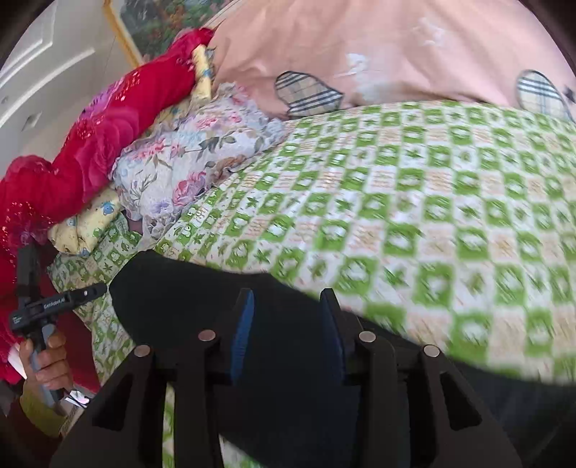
How much further from the camera does the surface at (173,74) appear to be than the surface at (239,314)?
a) 32.4 cm
b) 60.5 cm
c) 112.8 cm
Answer: a
Estimate the camera's range to the surface at (264,165).
a) 11.4 cm
b) 42.2 cm
c) 27.3 cm
d) 17.6 cm
Answer: b
Tell me the distance between the camera and the surface at (415,124).
a) 28.5 cm
b) 46.1 cm
Answer: a
For this image, determine the depth of the surface at (427,198).
a) 11.9 cm
b) 22.4 cm
c) 42.1 cm
Answer: b
Give the 3D distance separating the surface at (239,314) and the surface at (264,165).
a) 59.7 cm
b) 37.4 cm
Answer: b
